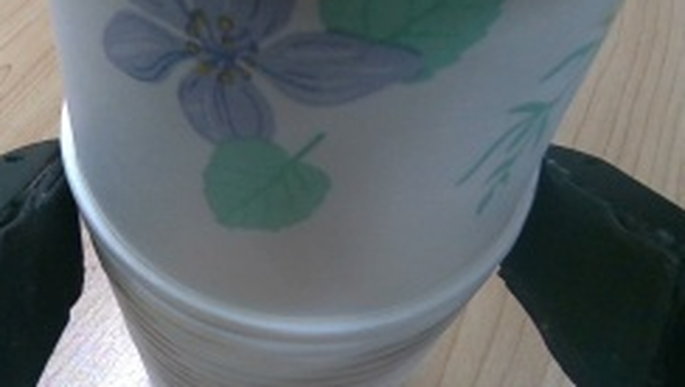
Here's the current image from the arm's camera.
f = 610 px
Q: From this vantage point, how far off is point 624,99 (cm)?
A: 24.7 cm
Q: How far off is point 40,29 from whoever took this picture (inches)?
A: 8.8 in
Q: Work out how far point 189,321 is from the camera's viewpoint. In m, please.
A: 0.075 m
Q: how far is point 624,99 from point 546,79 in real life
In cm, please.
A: 21.3 cm
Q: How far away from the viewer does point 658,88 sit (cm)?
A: 25.3 cm
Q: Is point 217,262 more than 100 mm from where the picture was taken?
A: no
